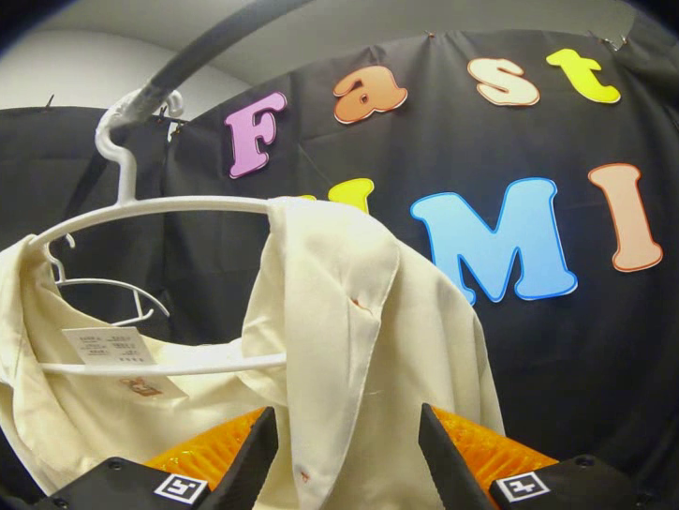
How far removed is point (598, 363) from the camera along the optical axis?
0.506 metres

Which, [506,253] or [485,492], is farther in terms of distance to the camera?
[506,253]

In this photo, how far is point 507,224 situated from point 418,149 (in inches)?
12.33

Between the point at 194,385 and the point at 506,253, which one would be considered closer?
the point at 194,385

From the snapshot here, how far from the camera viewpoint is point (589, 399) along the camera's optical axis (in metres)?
0.505

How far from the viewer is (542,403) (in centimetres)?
56.0

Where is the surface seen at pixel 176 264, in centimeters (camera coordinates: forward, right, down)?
(102.6, -62.1, 2.8)

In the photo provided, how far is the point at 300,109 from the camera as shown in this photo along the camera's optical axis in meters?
0.887

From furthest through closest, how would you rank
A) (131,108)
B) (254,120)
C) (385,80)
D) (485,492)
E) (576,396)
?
(254,120), (385,80), (576,396), (131,108), (485,492)

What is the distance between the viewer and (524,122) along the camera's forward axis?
60.9 cm

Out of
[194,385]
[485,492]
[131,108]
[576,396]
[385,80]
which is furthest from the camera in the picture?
[385,80]

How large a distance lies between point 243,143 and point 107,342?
1.004 m

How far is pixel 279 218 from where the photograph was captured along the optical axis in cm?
14.5

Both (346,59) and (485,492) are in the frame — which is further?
(346,59)

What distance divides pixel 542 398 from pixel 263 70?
9.252 ft

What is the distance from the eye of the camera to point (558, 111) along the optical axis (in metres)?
0.567

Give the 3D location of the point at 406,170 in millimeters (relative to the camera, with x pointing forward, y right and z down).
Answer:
(737, 171, -252)

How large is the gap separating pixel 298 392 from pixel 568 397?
824 mm

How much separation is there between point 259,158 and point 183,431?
94.1 centimetres

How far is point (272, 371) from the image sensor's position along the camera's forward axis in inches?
5.95

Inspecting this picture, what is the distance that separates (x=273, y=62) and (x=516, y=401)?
8.884 ft

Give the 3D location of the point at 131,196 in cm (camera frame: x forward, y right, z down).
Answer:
(13.6, -11.5, -4.0)

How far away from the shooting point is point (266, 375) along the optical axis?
0.153 metres
